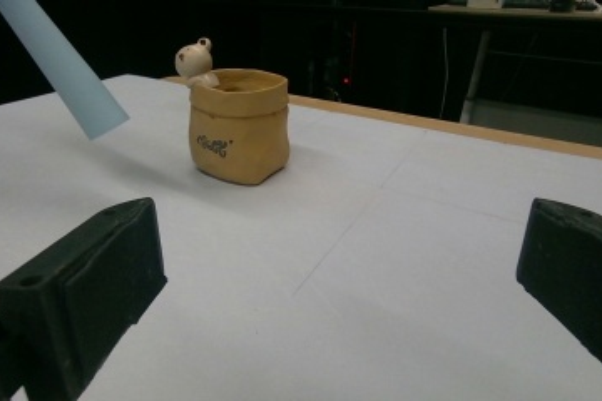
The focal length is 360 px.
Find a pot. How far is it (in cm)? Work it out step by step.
Pixel: (238, 124)
Opposite edges: (189, 116), (286, 116)
Size in the image = 286 − 189 = 97 px
Real size ≈ 7.7 cm
Depth = focal length × real size / size in the image = 360 × 7.7 / 97 = 28.6 cm
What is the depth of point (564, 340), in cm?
16.9
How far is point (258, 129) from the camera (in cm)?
27.4
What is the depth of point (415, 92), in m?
1.664
